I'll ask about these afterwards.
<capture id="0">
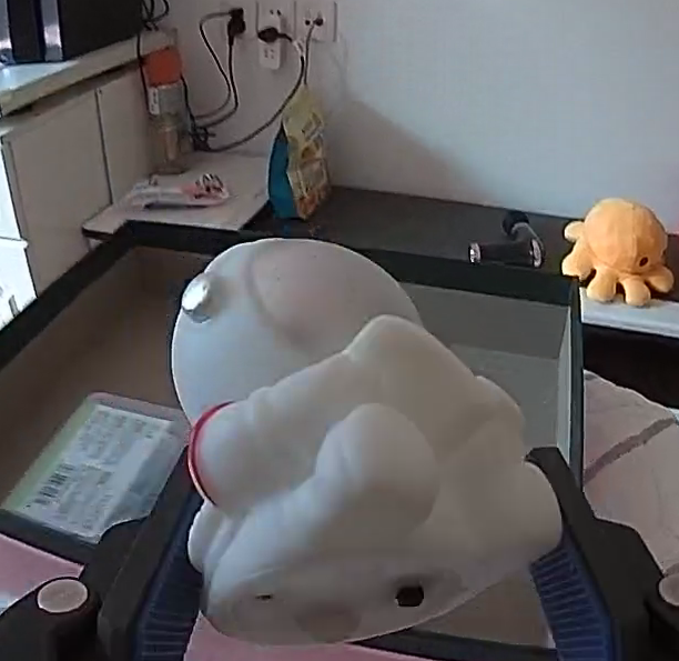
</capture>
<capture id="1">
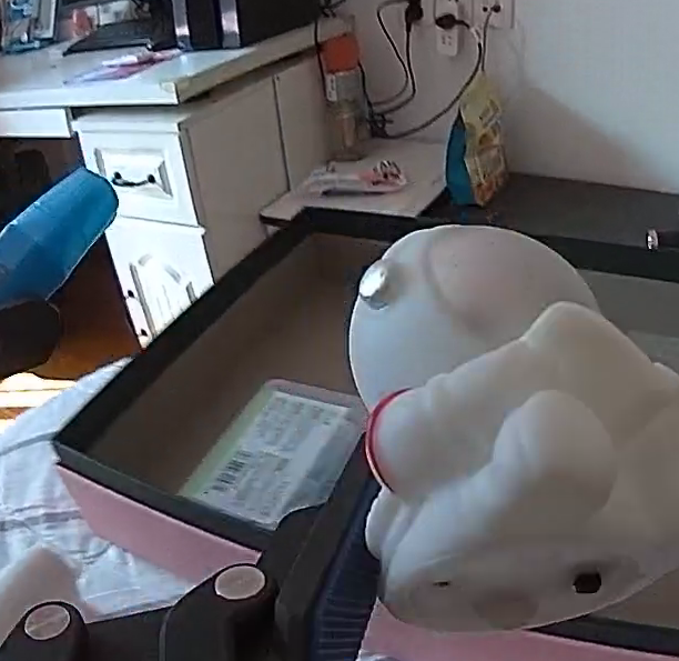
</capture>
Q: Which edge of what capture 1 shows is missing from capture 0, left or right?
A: left
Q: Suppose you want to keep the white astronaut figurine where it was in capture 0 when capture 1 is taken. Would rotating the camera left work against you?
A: yes
